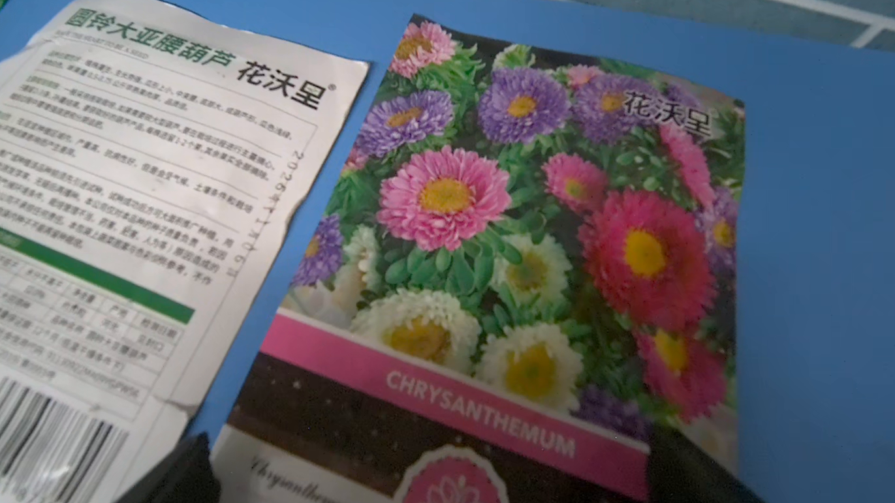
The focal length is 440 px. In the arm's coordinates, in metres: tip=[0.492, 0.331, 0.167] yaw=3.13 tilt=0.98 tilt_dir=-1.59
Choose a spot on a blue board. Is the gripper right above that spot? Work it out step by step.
Blue board: at (890, 218)
Going straight down, the gripper lands at: (422, 450)
Error right in the image ≈ 0.135 m
Error up in the image ≈ 0.056 m
Image right, in the arm's axes = (cos(yaw), sin(yaw)) = (cos(3.13), sin(3.13)) = (-1.000, 0.012)
Image up, in the arm's axes = (-sin(yaw), cos(yaw)) = (-0.012, -1.000)
Move = error right × image right + error up × image up = 0.135 × (-1.000, 0.012) + 0.056 × (-0.012, -1.000) = (-0.136, -0.054) m
Goal = tip + move = (0.492, 0.331) + (-0.136, -0.054) = (0.356, 0.277) m
Length of the move = √((-0.136)² + (-0.054)²) = 0.146 m
Lined up (within 0.02 m)? 0.146 ≥ 0.02, so no
